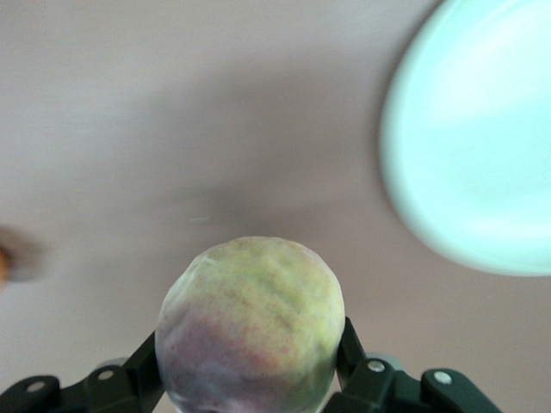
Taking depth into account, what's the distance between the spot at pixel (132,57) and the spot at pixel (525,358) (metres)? 0.449 metres
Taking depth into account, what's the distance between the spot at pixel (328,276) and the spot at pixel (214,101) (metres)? 0.183 metres
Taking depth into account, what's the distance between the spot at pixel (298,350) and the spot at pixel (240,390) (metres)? 0.021 metres
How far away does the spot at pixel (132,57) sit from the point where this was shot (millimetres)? 257 millimetres
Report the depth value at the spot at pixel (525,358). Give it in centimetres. 32.4 centimetres
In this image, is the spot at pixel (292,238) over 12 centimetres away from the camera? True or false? true
